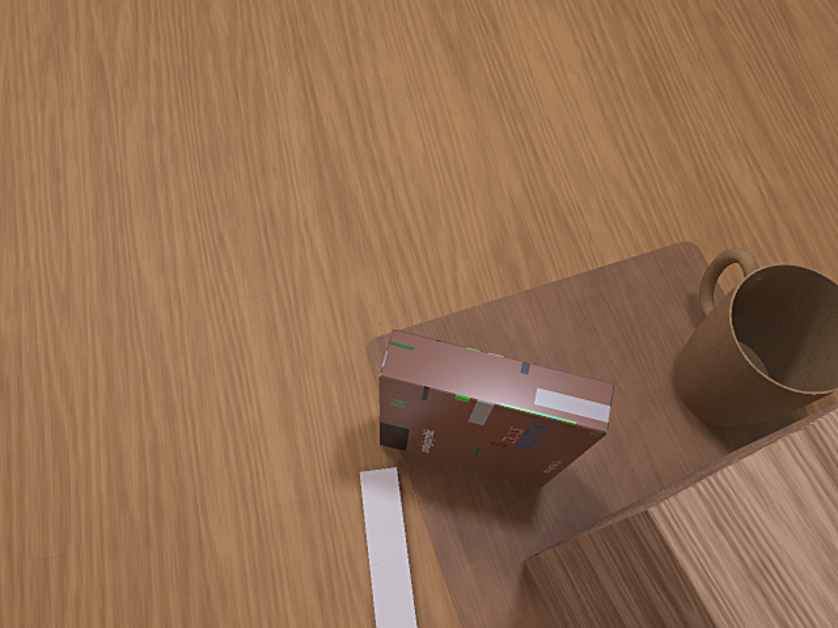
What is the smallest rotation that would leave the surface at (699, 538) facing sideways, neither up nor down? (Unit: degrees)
90
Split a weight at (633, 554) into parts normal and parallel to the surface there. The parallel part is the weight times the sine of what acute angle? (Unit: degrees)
90
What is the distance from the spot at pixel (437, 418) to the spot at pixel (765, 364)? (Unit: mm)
277
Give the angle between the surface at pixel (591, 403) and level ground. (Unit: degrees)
0
